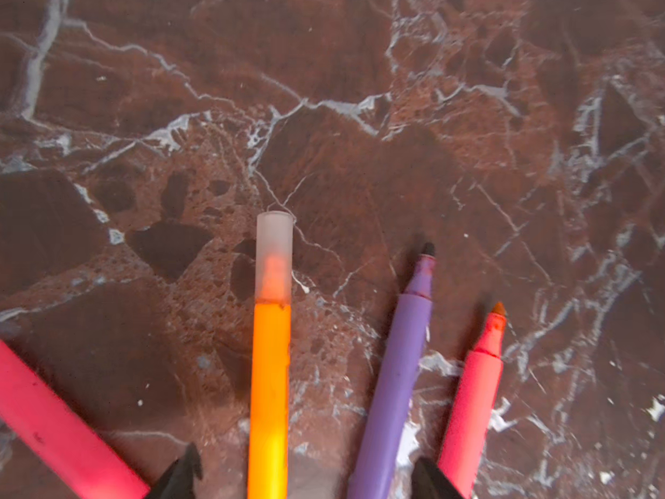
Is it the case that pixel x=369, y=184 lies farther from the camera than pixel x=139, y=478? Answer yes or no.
Yes
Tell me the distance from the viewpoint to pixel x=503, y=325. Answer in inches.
7.0 inches
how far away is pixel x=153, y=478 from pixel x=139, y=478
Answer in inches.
0.3 inches
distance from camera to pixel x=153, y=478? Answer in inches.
5.1 inches
